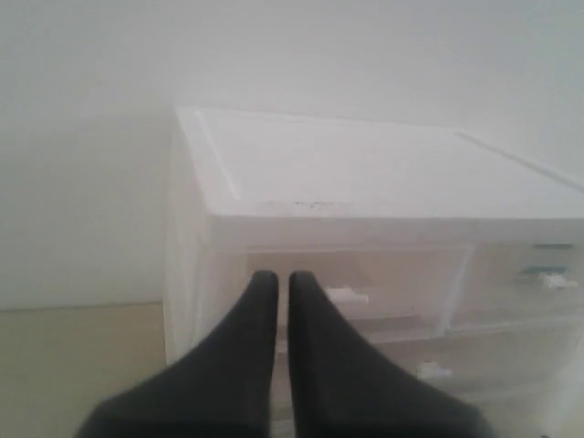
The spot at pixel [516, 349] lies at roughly 0.364 m from the camera.
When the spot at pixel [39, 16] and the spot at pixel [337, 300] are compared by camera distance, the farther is the spot at pixel [39, 16].
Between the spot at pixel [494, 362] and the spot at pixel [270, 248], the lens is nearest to the spot at pixel [270, 248].
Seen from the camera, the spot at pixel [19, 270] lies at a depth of 0.460 m.
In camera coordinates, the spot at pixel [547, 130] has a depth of 0.587 m.
